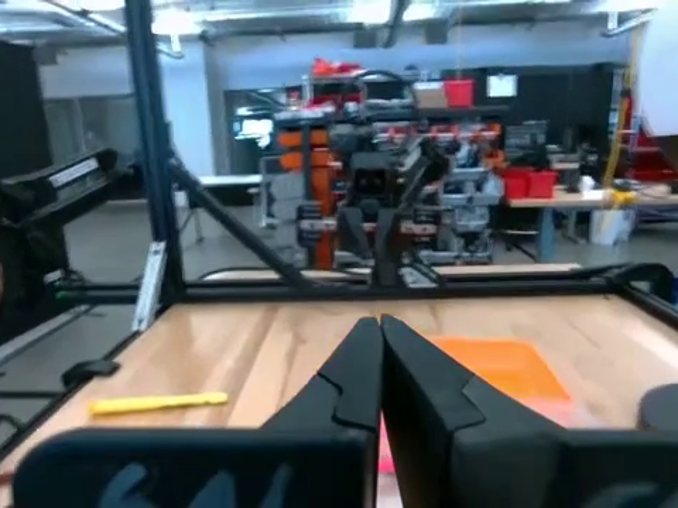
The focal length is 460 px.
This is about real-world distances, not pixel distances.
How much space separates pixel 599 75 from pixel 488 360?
4.47 m

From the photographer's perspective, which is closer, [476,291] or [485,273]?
[476,291]

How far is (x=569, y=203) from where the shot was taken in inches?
84.17

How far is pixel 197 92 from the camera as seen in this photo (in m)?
4.57

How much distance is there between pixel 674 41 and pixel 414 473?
33.2 cm

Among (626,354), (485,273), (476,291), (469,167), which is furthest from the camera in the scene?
(469,167)

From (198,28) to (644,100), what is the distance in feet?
16.06

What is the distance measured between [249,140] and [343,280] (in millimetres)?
4052

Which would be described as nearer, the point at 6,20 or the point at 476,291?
the point at 476,291

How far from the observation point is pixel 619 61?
4232 millimetres

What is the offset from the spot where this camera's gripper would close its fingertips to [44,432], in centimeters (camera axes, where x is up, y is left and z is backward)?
(-14.8, 28.4, -30.8)

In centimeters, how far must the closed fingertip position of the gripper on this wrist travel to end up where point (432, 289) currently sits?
63.7

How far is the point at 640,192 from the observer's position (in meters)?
2.20

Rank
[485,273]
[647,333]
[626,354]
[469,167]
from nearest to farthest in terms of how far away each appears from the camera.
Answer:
1. [626,354]
2. [647,333]
3. [485,273]
4. [469,167]

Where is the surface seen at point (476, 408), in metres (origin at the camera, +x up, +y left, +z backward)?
(-0.021, -0.019, -0.063)

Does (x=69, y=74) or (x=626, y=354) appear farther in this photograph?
(x=69, y=74)

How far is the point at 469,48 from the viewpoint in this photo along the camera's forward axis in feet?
14.29

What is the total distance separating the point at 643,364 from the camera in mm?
503

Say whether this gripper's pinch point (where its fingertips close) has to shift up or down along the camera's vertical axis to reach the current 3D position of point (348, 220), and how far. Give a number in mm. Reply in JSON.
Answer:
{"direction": "up", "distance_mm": 59}

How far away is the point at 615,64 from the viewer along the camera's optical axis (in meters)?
4.12

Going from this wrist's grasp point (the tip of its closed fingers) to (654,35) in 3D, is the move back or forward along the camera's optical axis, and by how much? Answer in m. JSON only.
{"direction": "forward", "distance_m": 0.191}

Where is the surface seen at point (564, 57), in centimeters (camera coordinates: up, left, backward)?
(183.8, -210.1, -426.5)

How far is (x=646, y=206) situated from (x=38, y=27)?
5.04m

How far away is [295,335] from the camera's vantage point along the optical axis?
2.015ft

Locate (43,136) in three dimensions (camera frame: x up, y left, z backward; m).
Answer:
(0.691, 1.733, -2.630)

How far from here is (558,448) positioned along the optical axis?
0.116 feet

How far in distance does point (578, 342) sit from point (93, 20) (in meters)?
4.82
